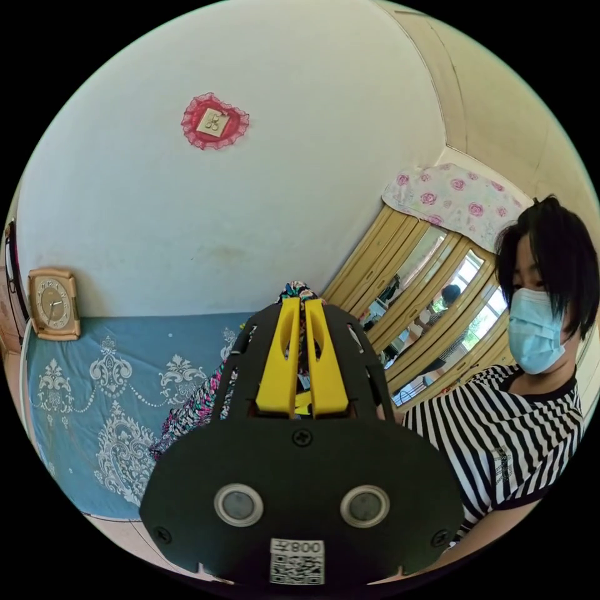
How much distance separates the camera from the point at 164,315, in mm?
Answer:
Roughly 1068 mm.
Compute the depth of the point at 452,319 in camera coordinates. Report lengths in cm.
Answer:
Roughly 115.9 cm.
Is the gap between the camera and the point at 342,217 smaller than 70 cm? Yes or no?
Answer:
No.
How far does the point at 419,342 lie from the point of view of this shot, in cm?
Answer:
Roughly 142.7 cm.
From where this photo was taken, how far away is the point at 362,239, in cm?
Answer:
Roughly 172.2 cm.
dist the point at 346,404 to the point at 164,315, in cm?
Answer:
Roughly 145.8 cm.
